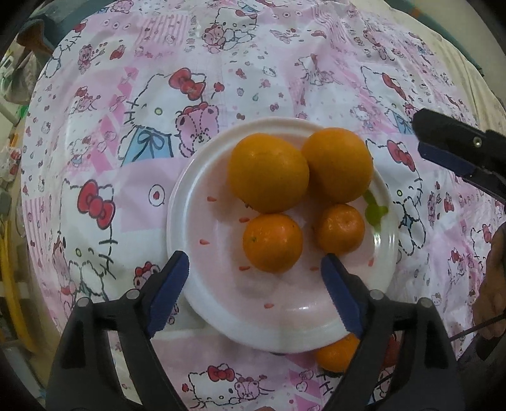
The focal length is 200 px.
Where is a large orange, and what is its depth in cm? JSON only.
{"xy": [268, 171], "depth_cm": 12.3}
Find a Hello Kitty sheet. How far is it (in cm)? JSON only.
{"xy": [145, 80], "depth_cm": 18.0}
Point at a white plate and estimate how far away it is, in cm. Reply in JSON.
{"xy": [287, 313], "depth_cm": 13.7}
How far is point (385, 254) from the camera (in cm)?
14.4
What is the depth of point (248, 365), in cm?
12.2
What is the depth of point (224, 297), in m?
0.130
